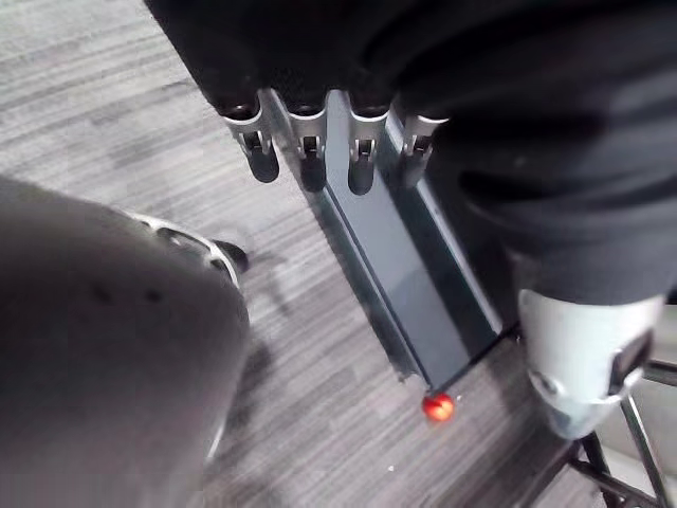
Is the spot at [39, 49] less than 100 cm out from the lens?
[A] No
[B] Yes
[B] Yes

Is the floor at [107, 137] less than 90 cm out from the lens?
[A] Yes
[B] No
[A] Yes

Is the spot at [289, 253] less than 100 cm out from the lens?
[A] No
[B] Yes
[B] Yes

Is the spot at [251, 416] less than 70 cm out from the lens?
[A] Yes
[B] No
[A] Yes

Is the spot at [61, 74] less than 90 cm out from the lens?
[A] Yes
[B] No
[A] Yes

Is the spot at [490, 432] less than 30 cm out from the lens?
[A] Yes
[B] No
[B] No

